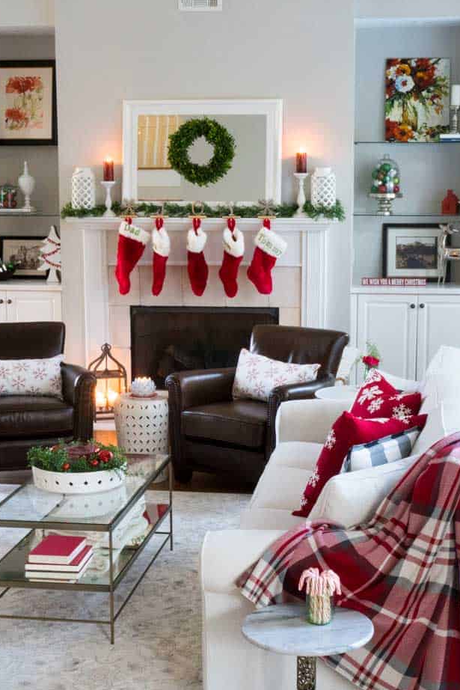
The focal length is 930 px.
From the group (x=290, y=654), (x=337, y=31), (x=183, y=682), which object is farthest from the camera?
(x=337, y=31)

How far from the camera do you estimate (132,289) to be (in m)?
6.14

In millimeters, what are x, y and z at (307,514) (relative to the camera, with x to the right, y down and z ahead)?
(248, 545, 2987)

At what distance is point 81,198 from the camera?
5.92m

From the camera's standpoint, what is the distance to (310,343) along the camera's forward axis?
16.4ft

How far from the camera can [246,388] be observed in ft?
15.9

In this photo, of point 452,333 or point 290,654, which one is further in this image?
point 452,333

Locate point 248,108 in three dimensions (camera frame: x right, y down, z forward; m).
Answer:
(0.12, -1.49, 5.84)

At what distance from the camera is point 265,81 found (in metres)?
5.85

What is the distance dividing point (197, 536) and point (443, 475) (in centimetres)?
199

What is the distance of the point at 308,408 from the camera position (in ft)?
13.5

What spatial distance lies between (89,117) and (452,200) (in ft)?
8.18

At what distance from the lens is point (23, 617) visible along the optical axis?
3.15 meters

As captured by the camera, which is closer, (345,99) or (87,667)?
(87,667)

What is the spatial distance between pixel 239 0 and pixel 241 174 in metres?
1.08

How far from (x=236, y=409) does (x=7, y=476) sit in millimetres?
1376

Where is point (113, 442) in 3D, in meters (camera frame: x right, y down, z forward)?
(-0.74, 0.62, 5.87)

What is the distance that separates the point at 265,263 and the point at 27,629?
3199mm

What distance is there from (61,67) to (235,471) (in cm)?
297

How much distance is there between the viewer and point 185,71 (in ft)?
19.3

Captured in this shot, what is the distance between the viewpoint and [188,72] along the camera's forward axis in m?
5.89

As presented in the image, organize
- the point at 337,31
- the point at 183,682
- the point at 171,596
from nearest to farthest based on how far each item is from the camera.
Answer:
the point at 183,682 → the point at 171,596 → the point at 337,31
